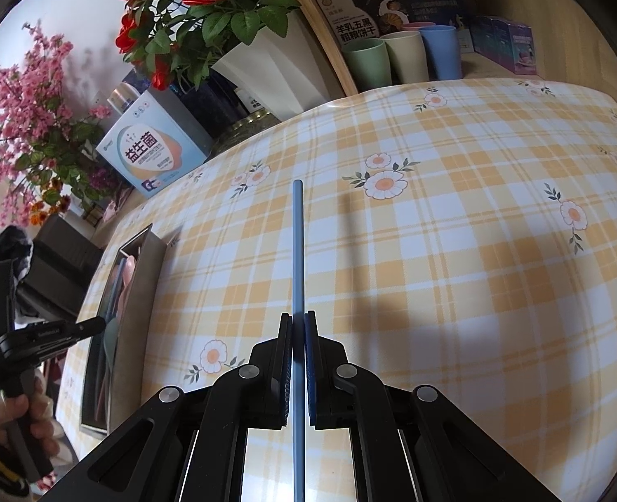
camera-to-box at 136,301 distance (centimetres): 25
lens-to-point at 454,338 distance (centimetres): 13
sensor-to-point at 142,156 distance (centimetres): 52
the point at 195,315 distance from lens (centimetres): 23
